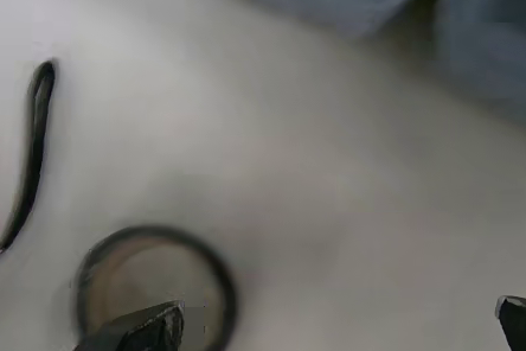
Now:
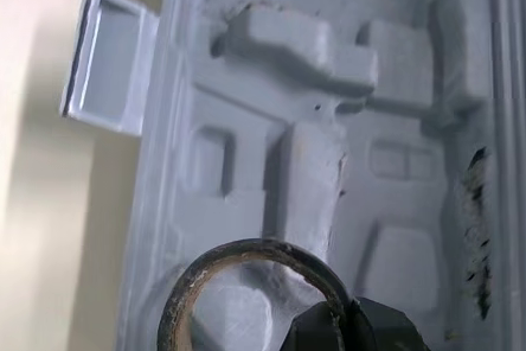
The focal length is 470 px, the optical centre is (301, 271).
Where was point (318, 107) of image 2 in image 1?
out of view
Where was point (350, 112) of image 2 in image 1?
out of view
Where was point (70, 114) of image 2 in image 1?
out of view
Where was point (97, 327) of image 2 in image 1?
out of view
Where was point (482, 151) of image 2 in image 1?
out of view
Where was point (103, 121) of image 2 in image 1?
out of view
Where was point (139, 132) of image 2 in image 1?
out of view
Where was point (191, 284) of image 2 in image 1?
moved
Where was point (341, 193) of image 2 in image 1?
out of view
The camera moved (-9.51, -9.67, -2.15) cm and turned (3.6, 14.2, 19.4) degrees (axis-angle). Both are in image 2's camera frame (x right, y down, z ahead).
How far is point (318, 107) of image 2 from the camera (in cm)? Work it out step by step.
In image 1: out of view, so can't triangulate
Depth by eye ≈ 15.4 cm
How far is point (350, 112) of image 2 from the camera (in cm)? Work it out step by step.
In image 1: out of view, so can't triangulate
Depth by eye ≈ 15.7 cm
